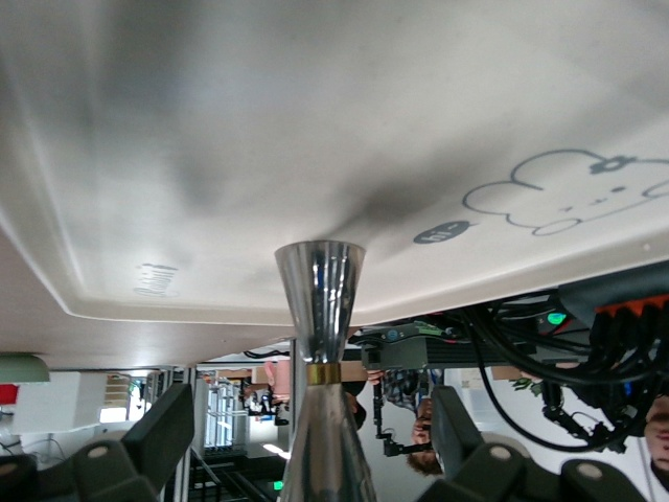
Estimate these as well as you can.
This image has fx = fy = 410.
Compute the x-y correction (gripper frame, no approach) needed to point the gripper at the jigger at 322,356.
right: 0.4 cm, then up: 2.0 cm
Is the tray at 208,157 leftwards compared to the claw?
yes
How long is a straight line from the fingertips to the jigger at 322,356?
2.1 cm
